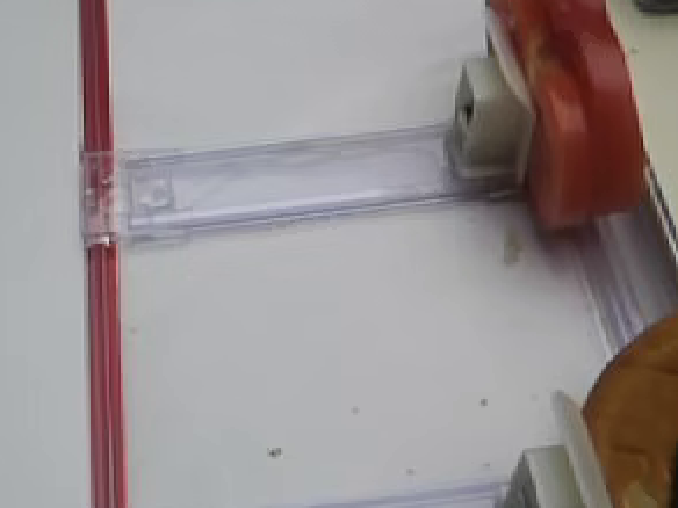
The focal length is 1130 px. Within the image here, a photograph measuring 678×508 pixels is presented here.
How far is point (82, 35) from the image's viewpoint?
17.56 inches

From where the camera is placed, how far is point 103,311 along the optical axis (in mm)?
376

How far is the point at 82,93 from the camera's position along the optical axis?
429 millimetres

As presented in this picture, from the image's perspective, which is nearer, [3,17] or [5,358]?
[5,358]

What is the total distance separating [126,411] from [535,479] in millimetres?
130

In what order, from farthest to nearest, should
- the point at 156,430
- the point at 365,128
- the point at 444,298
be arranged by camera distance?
the point at 365,128 → the point at 444,298 → the point at 156,430

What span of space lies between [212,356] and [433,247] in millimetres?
85

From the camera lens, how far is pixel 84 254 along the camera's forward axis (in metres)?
0.388

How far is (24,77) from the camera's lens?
17.07 inches

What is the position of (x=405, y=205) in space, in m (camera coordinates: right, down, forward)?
(0.023, -0.017, 0.400)

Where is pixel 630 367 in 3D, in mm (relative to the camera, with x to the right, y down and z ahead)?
(82, 32, 328)

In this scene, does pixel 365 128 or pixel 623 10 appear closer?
pixel 365 128

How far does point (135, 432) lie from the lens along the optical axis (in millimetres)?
352

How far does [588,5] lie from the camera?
0.352 m

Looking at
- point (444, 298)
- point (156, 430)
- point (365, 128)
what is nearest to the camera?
point (156, 430)

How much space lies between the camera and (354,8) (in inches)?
17.87

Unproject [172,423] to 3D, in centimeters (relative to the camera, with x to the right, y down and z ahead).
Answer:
(-5.2, 5.3, 35.3)

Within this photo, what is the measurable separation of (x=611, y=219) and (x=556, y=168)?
4.7cm

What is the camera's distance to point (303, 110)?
0.425 meters

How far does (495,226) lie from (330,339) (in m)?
0.072

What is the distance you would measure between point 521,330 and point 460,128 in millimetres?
74

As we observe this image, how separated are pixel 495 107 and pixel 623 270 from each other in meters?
0.069
